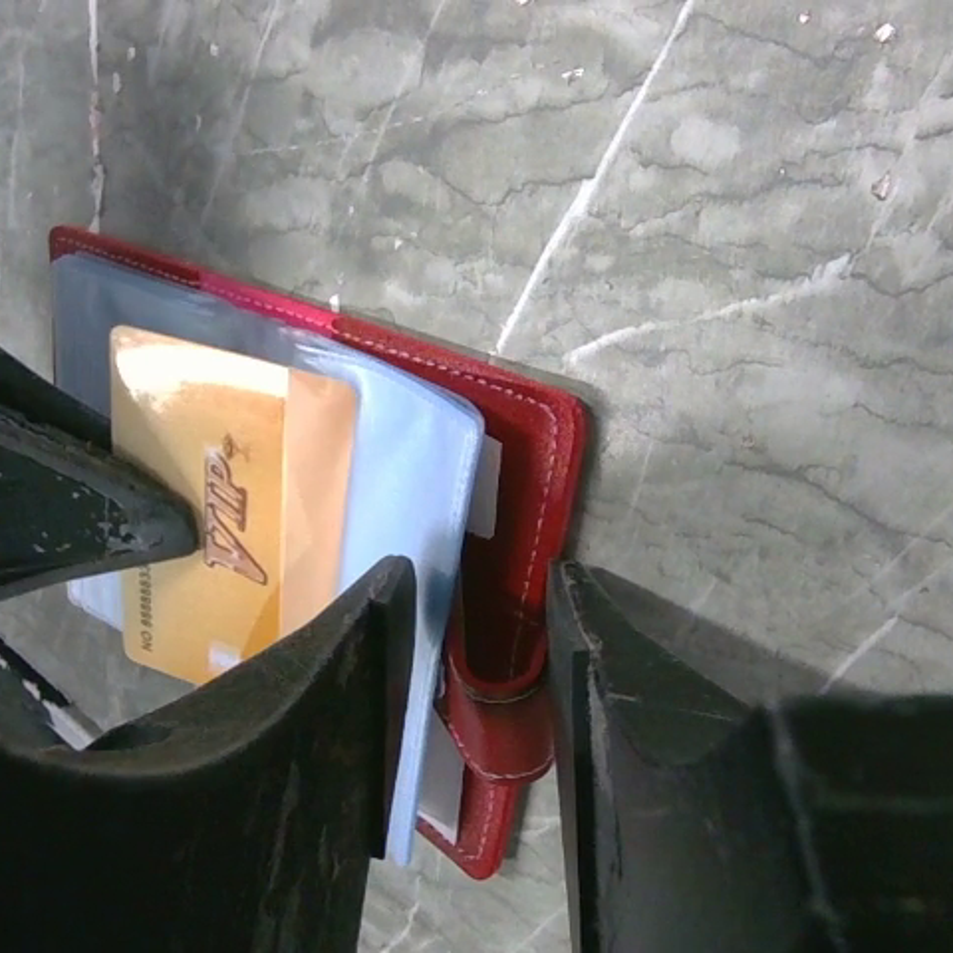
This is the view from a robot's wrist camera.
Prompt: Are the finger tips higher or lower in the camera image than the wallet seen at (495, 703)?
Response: higher

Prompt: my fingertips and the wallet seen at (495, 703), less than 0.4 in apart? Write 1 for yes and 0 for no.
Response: 0

